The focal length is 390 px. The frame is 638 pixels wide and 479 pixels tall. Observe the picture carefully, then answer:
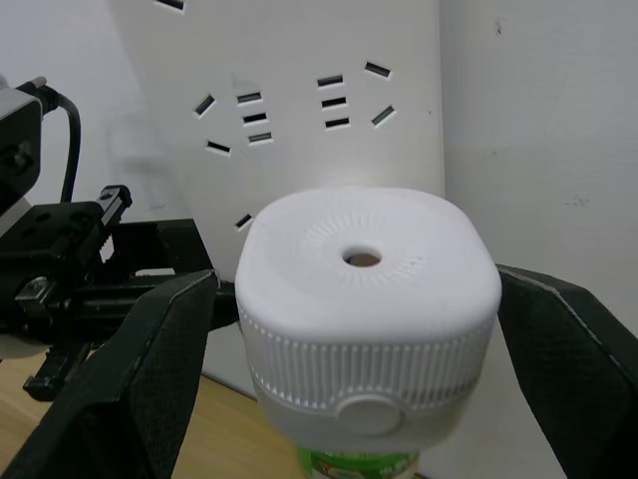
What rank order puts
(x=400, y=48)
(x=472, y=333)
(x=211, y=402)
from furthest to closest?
(x=211, y=402), (x=400, y=48), (x=472, y=333)

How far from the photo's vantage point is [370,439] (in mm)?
80

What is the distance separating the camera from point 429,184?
12.0 centimetres

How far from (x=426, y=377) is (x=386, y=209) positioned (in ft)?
0.14

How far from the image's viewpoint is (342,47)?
0.311 ft

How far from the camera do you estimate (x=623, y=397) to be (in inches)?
2.31

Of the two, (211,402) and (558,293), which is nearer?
(558,293)

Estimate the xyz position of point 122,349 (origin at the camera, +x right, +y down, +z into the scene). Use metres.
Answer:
(-0.032, 0.018, 0.064)

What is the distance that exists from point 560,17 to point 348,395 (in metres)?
0.12

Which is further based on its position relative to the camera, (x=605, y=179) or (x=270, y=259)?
(x=605, y=179)

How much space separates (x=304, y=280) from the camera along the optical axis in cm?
7.7

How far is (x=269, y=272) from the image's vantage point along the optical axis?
0.261 ft

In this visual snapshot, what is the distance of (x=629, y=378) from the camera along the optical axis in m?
0.06

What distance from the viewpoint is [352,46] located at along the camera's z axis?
9.4 centimetres

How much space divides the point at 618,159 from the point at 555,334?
0.299 ft

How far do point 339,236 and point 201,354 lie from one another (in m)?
0.04

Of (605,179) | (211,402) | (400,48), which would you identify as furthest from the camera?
(211,402)

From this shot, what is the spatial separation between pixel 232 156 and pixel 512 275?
0.256ft

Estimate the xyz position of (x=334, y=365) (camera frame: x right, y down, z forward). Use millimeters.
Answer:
(3, 22, 70)

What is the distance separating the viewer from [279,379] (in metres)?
0.08

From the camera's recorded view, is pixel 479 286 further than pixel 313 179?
No

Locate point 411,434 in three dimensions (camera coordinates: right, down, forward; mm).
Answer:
(19, 40, 80)

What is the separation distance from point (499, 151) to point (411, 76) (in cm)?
5.9
